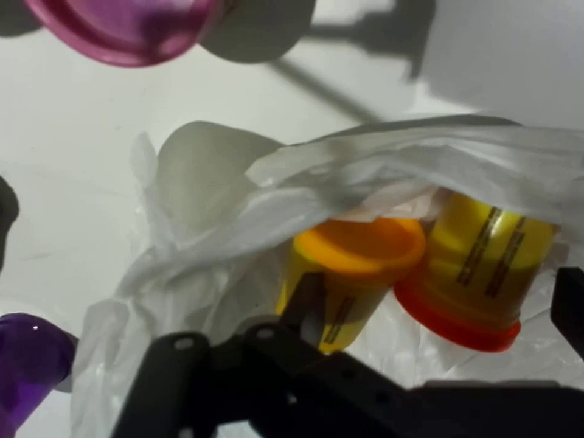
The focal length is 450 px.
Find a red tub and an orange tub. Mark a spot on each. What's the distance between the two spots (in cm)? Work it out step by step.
Red tub: pixel (481, 261), depth ≈ 14.9 cm
Orange tub: pixel (365, 255), depth ≈ 15.1 cm
Difference in the image plane ≈ 3.9 cm
Depth difference = 15.1 − 14.9 = 0.2 cm
Straight-line distance = √(difference in the image plane² + depth difference²) = √(3.9² + 0.2²) = 3.9 cm
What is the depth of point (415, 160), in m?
0.125
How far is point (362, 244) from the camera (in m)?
0.153
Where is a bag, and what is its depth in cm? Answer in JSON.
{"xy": [463, 152], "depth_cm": 12.7}
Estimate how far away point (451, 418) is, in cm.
8.1
